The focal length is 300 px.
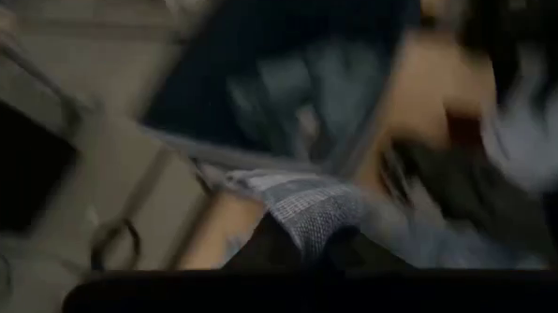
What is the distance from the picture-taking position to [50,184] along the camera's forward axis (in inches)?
74.15

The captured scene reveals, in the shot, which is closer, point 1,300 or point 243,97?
point 243,97

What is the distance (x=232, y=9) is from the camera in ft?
1.61

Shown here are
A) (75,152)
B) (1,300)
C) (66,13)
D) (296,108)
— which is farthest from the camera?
(66,13)

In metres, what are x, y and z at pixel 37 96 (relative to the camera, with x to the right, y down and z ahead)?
(-1.987, -0.494, 2.432)

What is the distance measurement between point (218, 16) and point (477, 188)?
0.45m

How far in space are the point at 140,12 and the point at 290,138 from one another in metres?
2.95

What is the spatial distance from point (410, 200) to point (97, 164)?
2.05 meters

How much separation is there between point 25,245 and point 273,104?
6.823 feet

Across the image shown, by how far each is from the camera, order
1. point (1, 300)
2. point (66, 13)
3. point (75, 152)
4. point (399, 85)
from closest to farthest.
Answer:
point (399, 85)
point (1, 300)
point (75, 152)
point (66, 13)

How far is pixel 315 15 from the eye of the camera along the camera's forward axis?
21.20 inches

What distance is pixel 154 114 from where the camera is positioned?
0.40m

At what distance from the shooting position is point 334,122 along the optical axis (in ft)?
1.61

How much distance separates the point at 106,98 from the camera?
89.98 inches

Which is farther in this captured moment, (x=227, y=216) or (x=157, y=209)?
(x=157, y=209)

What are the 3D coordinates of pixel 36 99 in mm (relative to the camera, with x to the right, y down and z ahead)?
(-1991, -468, 2417)

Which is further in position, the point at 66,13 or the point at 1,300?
the point at 66,13

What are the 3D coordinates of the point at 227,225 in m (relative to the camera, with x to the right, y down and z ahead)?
(-0.092, 0.125, 0.543)

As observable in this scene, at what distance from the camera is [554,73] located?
0.36 meters

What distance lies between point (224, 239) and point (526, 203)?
17.56 inches

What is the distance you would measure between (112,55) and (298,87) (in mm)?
2632

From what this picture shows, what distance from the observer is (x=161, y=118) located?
1.337 ft

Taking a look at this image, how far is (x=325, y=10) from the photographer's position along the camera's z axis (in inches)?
20.55
